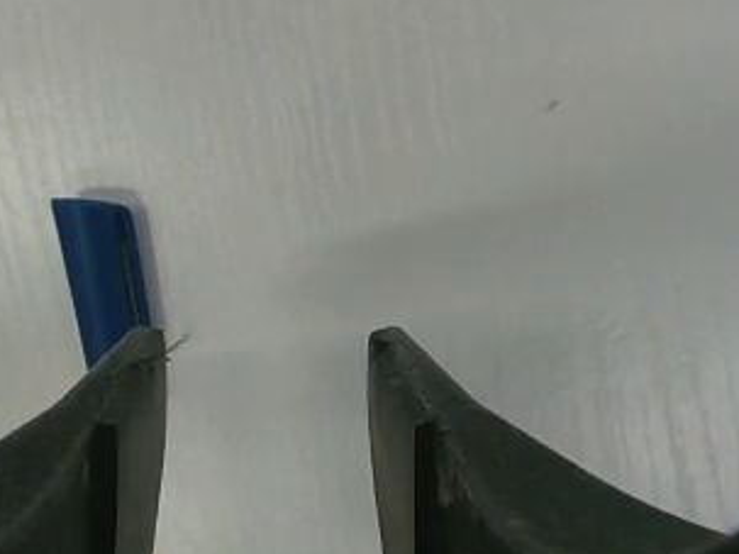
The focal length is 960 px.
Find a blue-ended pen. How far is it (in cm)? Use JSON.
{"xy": [101, 252], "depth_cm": 18.4}
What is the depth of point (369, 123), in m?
0.180
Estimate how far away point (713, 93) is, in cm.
16.9
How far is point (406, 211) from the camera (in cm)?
18.2
